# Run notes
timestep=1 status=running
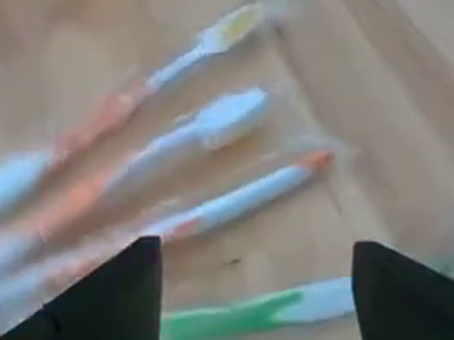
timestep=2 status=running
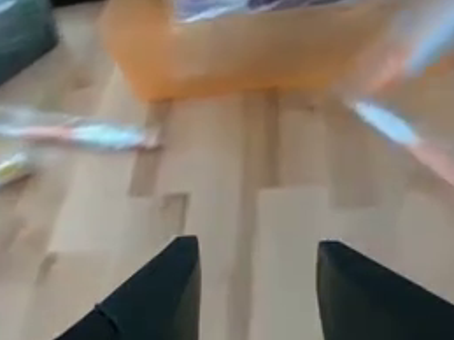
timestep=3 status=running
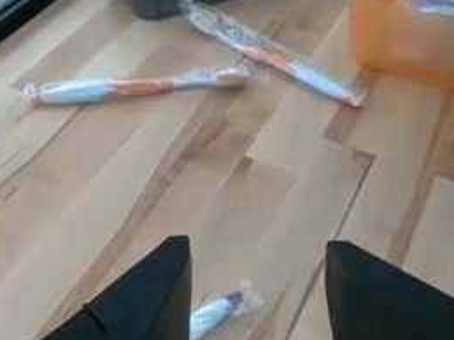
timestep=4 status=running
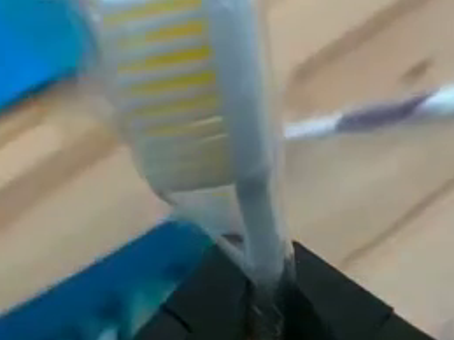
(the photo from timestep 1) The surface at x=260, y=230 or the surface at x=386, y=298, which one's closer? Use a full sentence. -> Comparing the surface at x=386, y=298 with the surface at x=260, y=230, the nearer to the camera is the surface at x=386, y=298.
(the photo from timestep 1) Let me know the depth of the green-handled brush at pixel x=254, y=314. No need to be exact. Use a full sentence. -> The range from the camera to the green-handled brush at pixel x=254, y=314 is 0.20 m.
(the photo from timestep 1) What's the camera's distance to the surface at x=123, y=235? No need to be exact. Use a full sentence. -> Looking through the camera, the surface at x=123, y=235 is about 0.21 m away.
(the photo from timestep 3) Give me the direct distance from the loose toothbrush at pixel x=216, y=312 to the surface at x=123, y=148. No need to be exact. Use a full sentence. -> A string stretched from the loose toothbrush at pixel x=216, y=312 to the surface at x=123, y=148 would measure 0.16 m.
